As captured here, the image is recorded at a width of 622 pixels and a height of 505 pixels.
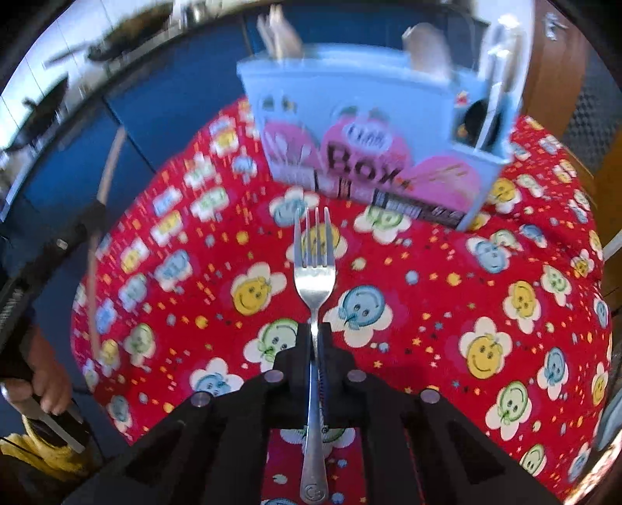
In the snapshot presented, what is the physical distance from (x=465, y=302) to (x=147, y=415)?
0.249 m

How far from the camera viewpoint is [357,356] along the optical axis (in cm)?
13.0

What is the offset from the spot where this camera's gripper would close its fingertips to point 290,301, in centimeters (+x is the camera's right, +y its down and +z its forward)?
(-1.5, -1.6, 2.6)

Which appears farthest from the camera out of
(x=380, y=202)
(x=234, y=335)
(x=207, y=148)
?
(x=207, y=148)

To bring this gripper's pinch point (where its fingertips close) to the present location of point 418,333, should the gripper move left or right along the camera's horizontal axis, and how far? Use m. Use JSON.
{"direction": "right", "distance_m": 0.063}

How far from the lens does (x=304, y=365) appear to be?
8.9cm

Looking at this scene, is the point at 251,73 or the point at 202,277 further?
the point at 202,277

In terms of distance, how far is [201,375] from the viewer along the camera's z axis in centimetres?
14.1

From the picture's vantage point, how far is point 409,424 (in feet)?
0.205

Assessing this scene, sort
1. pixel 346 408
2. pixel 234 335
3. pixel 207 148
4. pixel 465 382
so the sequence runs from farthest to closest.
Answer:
pixel 207 148, pixel 234 335, pixel 465 382, pixel 346 408

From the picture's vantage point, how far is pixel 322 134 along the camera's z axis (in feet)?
0.468

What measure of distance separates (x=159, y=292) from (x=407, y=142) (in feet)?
0.726

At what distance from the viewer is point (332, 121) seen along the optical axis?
0.130 metres

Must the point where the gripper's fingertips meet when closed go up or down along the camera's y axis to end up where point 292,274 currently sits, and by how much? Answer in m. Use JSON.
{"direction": "up", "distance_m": 0.034}

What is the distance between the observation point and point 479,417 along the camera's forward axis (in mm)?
95

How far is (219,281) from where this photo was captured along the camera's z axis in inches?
6.75

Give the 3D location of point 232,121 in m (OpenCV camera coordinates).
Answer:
(-0.114, -0.214, 0.282)

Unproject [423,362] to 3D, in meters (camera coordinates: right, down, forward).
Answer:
(0.065, 0.054, 0.121)

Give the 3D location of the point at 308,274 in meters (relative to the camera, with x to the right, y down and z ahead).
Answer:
(-0.002, 0.003, 0.158)

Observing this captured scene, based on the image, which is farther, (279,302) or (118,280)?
(118,280)

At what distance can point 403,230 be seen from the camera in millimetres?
164

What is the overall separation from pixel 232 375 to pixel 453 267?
0.539ft

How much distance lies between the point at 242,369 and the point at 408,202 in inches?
6.48

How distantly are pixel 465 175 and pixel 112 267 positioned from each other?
0.344 meters

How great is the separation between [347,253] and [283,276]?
0.047m

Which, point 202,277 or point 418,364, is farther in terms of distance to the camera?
point 202,277

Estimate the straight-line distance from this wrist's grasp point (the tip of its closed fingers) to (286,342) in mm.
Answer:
23
